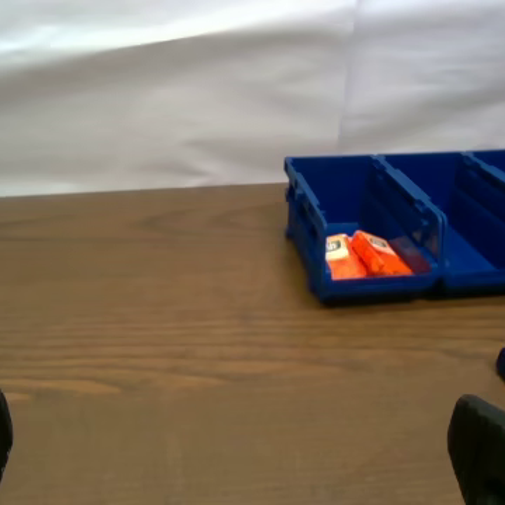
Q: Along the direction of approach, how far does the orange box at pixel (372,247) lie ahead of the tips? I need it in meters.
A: 0.29 meters
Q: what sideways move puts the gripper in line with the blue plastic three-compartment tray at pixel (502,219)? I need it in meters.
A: 0.24 meters to the right
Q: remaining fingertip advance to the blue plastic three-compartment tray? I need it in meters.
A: 0.33 meters
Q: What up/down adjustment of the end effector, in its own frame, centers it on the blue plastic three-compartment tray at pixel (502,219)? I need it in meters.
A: 0.08 meters down
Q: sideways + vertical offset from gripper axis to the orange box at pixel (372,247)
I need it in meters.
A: 0.11 meters to the right, 0.10 meters down
